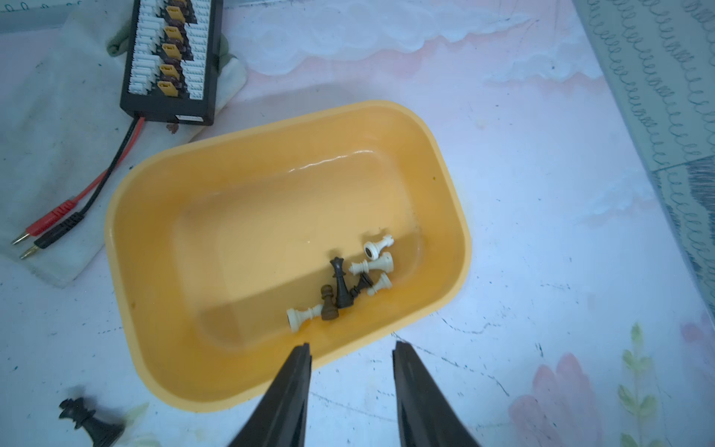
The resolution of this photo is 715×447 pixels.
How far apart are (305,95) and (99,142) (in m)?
0.185

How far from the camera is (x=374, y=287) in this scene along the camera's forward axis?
23.9 cm

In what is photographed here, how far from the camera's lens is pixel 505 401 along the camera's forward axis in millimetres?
253

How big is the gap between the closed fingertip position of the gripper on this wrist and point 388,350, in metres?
0.164

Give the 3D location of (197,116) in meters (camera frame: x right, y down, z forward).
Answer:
(-0.135, -0.082, 0.217)

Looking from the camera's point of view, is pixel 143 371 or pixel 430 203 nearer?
pixel 143 371

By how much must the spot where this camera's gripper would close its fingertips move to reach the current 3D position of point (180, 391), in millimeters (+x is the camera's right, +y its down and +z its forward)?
(-107, 50, 59)

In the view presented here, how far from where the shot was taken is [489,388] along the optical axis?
0.826 feet

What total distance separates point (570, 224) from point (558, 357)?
143mm

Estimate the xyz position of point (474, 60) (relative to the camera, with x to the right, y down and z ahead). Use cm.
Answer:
(15.2, -18.5, 31.3)

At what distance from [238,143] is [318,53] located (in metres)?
0.156

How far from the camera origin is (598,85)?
343 mm

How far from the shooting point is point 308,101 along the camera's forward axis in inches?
10.45

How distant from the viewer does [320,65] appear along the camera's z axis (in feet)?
0.900

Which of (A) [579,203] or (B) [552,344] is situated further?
(A) [579,203]

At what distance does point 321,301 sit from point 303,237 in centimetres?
5.8

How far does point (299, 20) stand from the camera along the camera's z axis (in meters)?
0.279

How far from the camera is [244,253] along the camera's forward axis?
22.8cm

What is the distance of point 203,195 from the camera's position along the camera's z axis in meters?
0.223

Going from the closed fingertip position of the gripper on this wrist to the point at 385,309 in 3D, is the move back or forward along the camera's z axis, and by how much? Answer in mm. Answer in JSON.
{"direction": "forward", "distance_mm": 118}

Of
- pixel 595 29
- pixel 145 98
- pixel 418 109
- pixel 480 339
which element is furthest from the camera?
pixel 595 29

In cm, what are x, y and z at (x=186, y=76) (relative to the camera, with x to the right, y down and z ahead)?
(-14.6, -11.6, 22.0)

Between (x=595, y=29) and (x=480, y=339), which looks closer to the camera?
(x=480, y=339)

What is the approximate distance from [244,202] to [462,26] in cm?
33.4

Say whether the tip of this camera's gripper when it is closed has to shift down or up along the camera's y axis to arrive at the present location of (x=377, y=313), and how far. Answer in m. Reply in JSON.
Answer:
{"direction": "down", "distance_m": 0.025}

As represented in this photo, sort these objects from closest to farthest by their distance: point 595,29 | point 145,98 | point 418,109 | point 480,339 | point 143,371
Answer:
1. point 143,371
2. point 145,98
3. point 480,339
4. point 418,109
5. point 595,29
